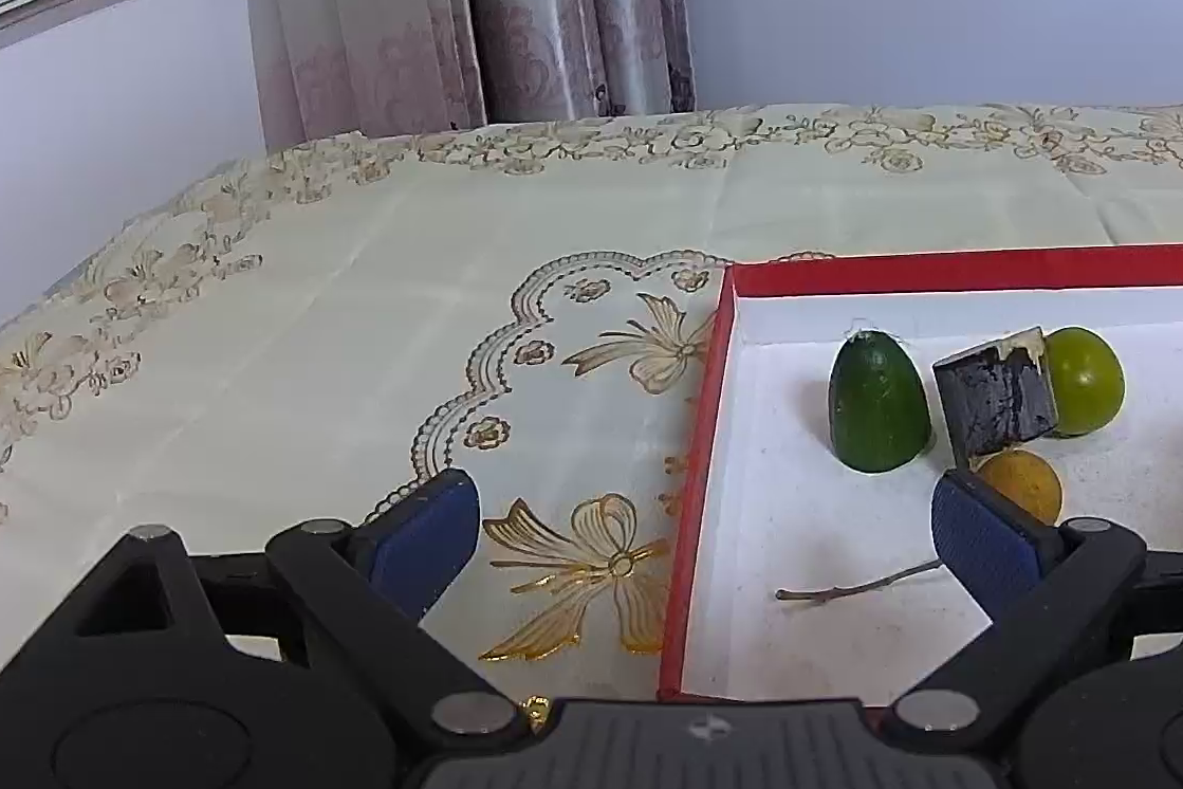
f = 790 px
(1) How much jaw opening does the dark green fruit near 881,419 require?
Solution: Close to 3.0 centimeters.
(2) Figure out the length of the dark green fruit near 881,419.
Solution: I'd say 4.4 centimeters.
(3) how far apart the dark green fruit near 881,419 and the round green fruit near 1086,377
Solution: Looks like 6.9 centimeters.
